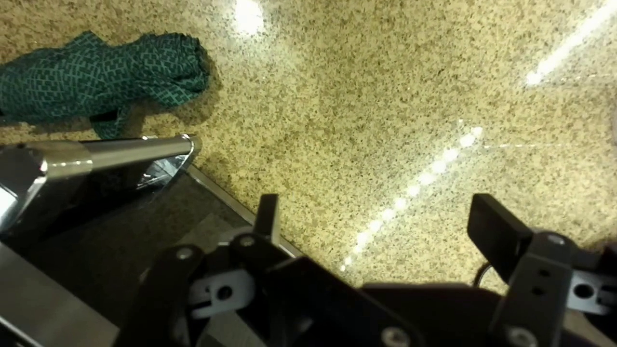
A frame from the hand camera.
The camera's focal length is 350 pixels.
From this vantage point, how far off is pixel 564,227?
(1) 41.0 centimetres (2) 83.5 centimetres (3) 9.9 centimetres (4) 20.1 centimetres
(1)
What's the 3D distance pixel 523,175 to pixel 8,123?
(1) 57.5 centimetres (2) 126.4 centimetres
(1)
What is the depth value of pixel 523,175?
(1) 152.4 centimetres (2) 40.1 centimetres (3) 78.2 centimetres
(2)
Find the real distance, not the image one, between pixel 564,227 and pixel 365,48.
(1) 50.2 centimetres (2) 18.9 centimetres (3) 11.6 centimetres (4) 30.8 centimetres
(4)
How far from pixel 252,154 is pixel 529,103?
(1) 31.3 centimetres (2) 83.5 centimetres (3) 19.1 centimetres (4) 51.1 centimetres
(1)
